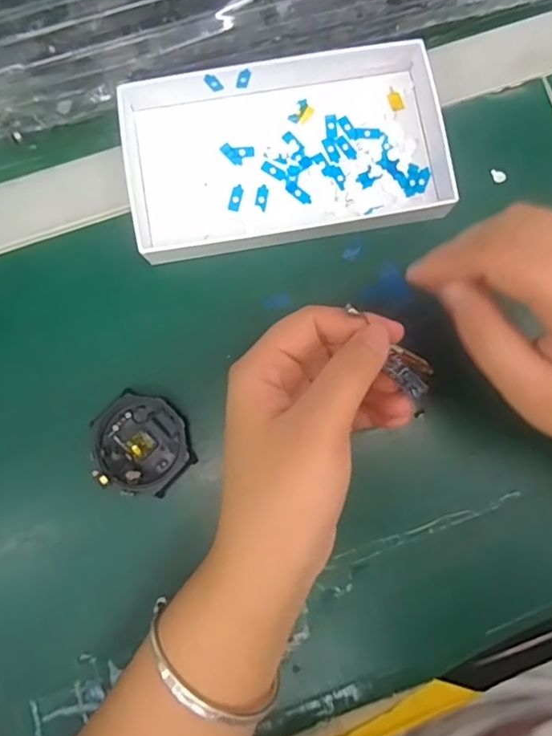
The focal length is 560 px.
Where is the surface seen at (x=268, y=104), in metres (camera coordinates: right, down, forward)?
(-0.004, -0.159, 0.323)

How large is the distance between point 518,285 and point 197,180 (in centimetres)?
19.5

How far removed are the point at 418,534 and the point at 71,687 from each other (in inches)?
7.51

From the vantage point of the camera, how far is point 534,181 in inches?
12.52

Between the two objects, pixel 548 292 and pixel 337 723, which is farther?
pixel 337 723

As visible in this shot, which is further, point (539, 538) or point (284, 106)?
point (539, 538)

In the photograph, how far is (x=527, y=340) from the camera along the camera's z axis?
21.9 cm

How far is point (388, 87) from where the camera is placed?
321 mm

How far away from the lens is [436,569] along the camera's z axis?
0.410 m

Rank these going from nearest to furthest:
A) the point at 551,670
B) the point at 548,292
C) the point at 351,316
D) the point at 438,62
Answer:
the point at 548,292 < the point at 351,316 < the point at 438,62 < the point at 551,670

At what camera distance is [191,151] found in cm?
32.0

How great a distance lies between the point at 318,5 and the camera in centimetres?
29.6

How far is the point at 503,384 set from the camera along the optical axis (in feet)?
0.743

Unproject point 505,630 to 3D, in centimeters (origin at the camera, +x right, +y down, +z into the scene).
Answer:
(12.3, 13.8, 30.8)

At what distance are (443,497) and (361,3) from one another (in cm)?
32.8

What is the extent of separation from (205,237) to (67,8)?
0.131 metres

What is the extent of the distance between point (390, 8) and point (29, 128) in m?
0.223

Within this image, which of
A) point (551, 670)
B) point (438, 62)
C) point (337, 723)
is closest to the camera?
point (337, 723)

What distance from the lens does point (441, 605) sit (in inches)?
15.94

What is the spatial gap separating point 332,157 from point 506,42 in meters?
0.140

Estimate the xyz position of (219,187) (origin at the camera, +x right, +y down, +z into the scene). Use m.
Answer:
(-0.032, -0.106, 0.320)

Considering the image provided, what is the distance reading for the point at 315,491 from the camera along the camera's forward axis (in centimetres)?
21.5

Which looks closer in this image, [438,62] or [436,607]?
[438,62]
